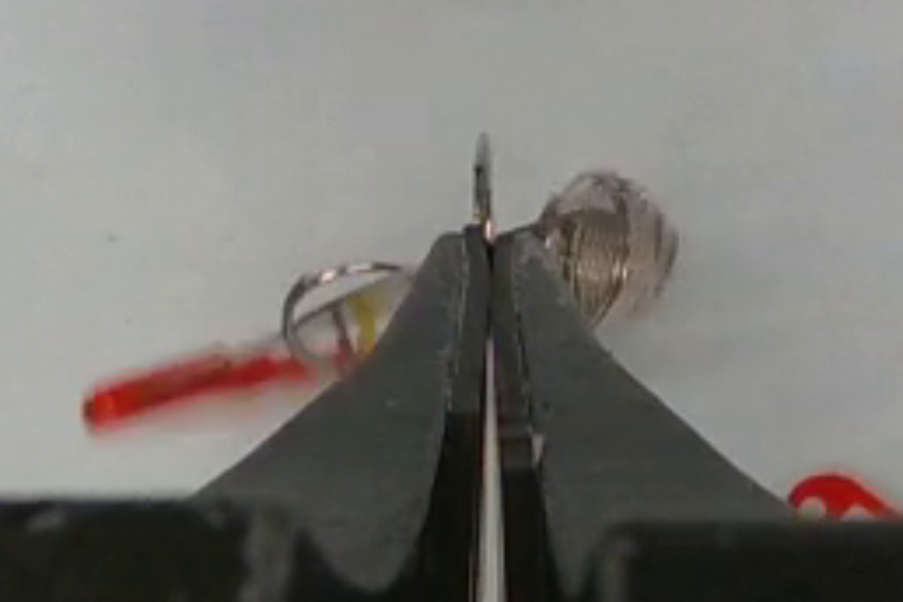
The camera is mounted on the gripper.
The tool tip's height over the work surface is 152 millimetres.
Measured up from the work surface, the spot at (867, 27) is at 0 millimetres.
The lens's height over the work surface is 298 millimetres.
